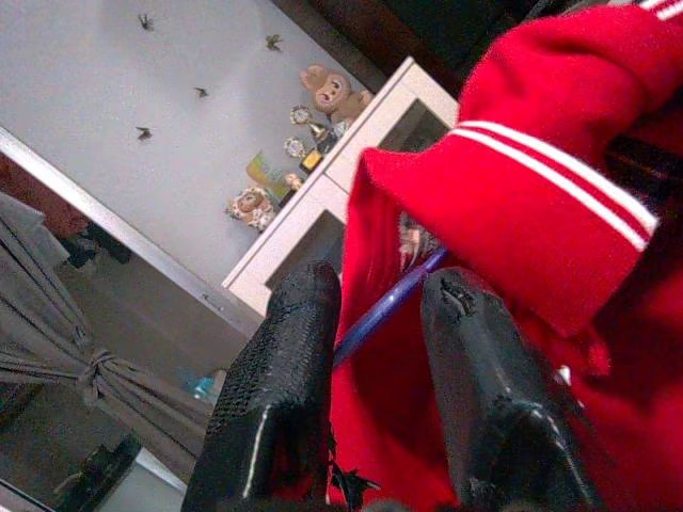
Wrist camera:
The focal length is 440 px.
Of pixel <366, 123> and pixel <252, 225>, which sits deeper in the scene? Farther: pixel <252, 225>
Between pixel <449, 290> and pixel <508, 376>, what's closest to the camera? Should be pixel <508, 376>.
What's the range from the camera to pixel <295, 253>, in millimeters? 1035 millimeters, roughly.
How far is pixel <299, 335> from where the picture was taken, in millimeters? 69 millimeters, roughly.
What depth would a depth sensor at the camera report for pixel <59, 323>, in millimeters? 1181 millimeters, roughly.
What is the Euclidean distance between pixel <59, 323> and pixel <366, 123>, in millimeters? Around 987 millimeters, point to point.
